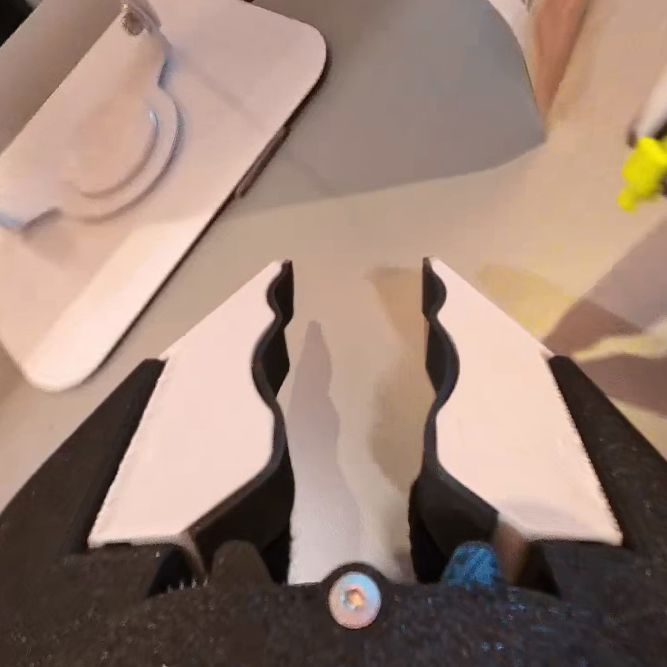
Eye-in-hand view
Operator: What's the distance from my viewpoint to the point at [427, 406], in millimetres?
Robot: I'd estimate 167 mm.
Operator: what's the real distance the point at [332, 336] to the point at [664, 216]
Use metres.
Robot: The distance is about 0.132 m.
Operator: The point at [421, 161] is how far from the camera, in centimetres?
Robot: 19.4 cm, roughly.
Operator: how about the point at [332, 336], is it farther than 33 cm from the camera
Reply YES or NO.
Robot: NO
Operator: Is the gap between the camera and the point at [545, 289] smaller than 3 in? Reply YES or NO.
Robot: NO
